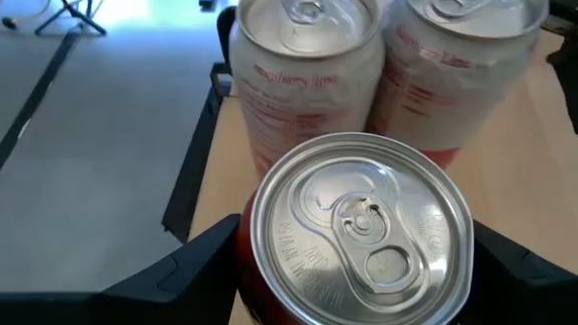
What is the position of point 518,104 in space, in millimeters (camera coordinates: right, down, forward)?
(314, -79, 442)

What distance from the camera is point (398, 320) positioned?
0.224ft

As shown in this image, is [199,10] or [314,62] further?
[199,10]

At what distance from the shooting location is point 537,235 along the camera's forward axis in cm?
34.7

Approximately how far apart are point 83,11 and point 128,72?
2.247ft

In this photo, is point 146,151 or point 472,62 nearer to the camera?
point 472,62

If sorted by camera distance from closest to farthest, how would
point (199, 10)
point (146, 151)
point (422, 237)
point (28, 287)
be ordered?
point (422, 237)
point (28, 287)
point (146, 151)
point (199, 10)

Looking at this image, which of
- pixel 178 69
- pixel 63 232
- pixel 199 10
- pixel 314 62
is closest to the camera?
pixel 314 62

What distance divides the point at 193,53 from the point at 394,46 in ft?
6.072

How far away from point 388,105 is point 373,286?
4.10 inches

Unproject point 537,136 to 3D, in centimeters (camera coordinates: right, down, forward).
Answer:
(31.9, -3.3, 41.4)

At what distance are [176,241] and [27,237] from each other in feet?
1.936

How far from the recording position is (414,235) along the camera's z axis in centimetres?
7.8

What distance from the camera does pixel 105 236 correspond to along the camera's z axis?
1261 millimetres

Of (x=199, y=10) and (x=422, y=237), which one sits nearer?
(x=422, y=237)

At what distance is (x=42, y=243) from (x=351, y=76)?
153.4 cm

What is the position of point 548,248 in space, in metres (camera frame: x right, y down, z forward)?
(0.276, 0.092, 0.339)

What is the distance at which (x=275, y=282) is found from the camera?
73 mm

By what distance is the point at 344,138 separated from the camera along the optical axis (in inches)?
3.59

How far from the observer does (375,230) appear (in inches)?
3.05

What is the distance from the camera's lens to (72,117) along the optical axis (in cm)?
158.5

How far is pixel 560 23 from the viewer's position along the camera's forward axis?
0.275 meters

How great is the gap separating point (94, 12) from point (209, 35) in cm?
77.4
